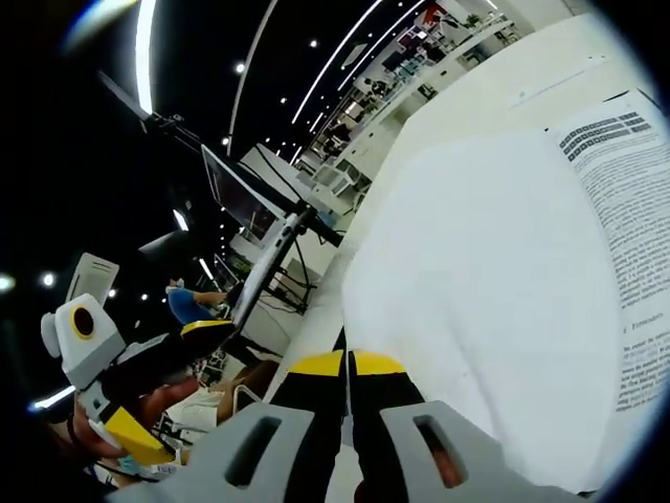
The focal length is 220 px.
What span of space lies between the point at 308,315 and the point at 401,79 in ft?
18.04

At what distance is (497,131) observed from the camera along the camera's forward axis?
8.83 inches

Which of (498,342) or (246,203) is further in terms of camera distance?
(246,203)

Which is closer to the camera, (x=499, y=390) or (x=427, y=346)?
(x=499, y=390)

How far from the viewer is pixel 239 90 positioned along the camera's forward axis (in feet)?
7.35

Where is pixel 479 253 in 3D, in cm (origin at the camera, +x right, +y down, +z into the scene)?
(11.8, -0.3, 16.4)

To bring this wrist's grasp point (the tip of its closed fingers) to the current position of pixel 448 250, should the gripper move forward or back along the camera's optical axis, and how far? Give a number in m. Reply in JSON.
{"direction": "forward", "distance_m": 0.077}

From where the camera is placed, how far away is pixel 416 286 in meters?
0.21

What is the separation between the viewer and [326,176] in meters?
3.11

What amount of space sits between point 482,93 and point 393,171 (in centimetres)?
32.0

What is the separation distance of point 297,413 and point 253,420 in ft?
0.05

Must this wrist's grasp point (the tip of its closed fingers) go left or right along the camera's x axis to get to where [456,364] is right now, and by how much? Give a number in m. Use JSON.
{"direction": "right", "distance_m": 0.074}

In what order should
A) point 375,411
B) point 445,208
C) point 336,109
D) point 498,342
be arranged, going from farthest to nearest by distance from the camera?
point 336,109, point 445,208, point 498,342, point 375,411

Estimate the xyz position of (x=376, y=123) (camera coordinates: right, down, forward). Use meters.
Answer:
(0.392, -1.566, 2.247)

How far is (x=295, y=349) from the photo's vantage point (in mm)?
383

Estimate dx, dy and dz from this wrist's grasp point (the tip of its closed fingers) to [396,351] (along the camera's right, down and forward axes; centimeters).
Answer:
(4.4, 2.3, 5.6)

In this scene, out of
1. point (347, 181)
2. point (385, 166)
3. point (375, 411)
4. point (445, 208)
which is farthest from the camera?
point (347, 181)

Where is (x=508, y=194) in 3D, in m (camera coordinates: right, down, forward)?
(0.156, -0.059, 0.160)

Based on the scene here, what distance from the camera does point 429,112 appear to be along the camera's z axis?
1.961 ft

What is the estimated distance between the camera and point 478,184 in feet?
0.69

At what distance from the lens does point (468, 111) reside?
1.127 ft

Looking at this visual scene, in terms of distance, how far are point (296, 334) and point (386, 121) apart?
2629 millimetres

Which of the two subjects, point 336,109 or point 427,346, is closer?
point 427,346

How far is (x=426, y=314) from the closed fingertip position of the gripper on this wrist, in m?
0.09

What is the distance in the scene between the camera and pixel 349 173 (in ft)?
9.71

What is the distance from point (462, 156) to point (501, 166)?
10.4 centimetres

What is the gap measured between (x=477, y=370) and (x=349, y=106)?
598.7 centimetres
